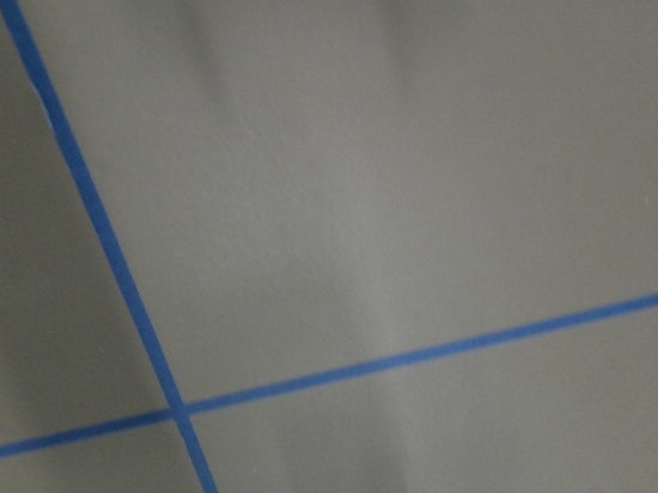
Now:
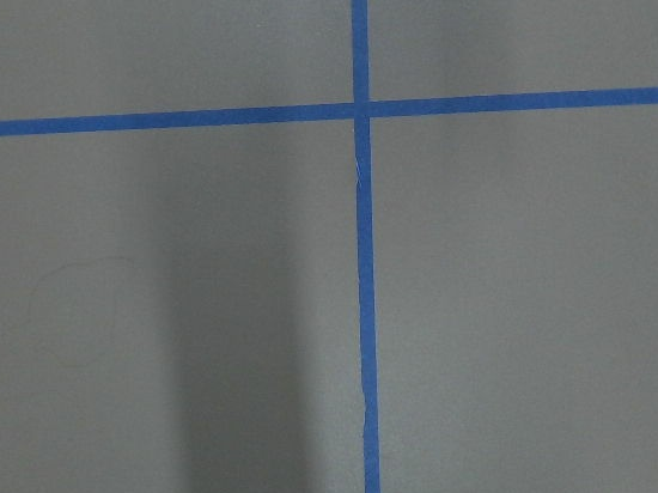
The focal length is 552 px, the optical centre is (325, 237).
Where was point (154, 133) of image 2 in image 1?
out of view
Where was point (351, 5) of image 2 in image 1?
out of view
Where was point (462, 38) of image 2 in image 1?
out of view
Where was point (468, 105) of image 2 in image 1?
out of view
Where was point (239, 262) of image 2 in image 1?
out of view
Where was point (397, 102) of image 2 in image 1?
out of view
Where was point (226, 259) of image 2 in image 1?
out of view
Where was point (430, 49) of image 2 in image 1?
out of view
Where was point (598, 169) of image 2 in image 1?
out of view
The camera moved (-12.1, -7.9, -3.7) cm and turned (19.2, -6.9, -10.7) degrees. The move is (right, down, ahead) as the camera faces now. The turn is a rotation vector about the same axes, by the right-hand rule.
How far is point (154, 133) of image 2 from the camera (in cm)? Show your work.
In image 1: out of view, so can't triangulate
Depth by eye ≈ 36.7 cm
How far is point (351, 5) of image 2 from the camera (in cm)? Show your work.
In image 1: out of view, so can't triangulate
Depth by eye ≈ 35.3 cm
